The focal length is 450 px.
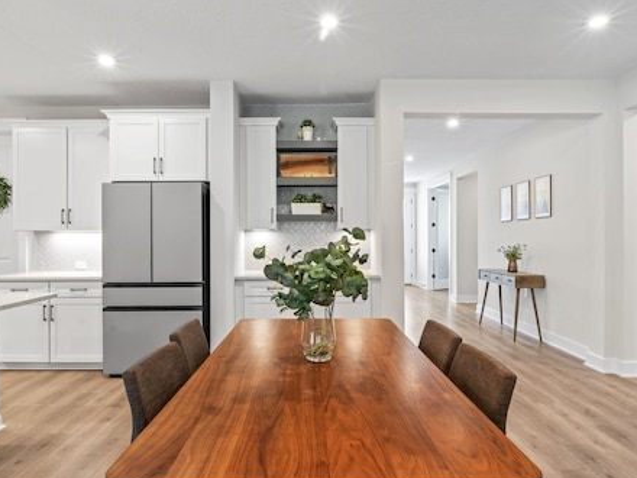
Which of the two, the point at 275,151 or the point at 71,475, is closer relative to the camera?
the point at 71,475

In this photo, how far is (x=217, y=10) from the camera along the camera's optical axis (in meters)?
2.92

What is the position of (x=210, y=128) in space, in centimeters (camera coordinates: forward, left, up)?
(419, 99, 101)

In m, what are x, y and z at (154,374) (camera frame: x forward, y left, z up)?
(1.51, 0.56, -0.46)

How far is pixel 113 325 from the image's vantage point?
395 cm

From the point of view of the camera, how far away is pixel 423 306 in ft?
27.1

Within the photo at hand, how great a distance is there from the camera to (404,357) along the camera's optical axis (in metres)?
1.79

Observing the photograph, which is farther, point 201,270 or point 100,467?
point 201,270

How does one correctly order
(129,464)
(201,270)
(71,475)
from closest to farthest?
(129,464), (71,475), (201,270)

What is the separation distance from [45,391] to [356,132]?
3.57 metres

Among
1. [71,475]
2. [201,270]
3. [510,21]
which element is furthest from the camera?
[201,270]

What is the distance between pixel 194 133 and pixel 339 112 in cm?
155

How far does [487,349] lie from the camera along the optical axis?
16.1 ft

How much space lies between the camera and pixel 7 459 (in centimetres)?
243

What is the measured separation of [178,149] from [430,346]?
319 centimetres

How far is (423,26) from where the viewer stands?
315 cm

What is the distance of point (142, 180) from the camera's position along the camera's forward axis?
169 inches

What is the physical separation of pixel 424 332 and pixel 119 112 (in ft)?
11.7

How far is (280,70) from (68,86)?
2040mm

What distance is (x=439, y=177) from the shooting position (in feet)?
32.3

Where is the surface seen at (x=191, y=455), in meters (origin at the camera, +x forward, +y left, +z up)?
(0.96, 0.28, -0.48)

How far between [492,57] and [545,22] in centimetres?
59

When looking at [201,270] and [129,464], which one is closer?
[129,464]
